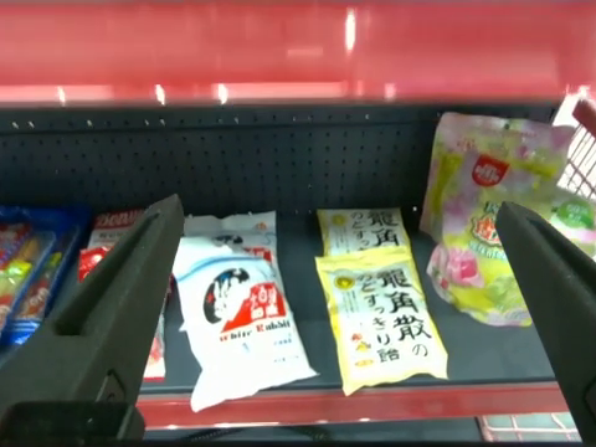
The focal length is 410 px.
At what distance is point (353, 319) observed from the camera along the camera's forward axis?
0.491m

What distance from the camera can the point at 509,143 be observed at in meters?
0.505

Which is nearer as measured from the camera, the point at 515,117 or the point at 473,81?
the point at 473,81

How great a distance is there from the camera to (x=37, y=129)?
21.39 inches

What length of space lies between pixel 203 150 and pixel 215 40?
1.353 ft

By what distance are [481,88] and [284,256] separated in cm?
43.7

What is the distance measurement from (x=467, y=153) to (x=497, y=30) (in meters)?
0.332

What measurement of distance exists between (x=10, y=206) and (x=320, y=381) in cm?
52.0

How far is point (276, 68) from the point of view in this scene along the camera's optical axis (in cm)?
17.1

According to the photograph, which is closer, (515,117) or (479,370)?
(479,370)

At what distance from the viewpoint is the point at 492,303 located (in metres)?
0.491

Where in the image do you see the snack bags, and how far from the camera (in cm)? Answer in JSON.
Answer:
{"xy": [381, 324], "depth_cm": 48.5}

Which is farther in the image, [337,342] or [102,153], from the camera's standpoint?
[102,153]

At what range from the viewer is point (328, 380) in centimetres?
45.7

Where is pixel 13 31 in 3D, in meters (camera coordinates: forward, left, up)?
(0.167, 0.113, 0.076)

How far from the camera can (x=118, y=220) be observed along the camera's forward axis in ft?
2.007

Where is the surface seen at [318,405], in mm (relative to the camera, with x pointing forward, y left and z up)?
(451, -23, -202)

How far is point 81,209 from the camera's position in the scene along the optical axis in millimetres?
629
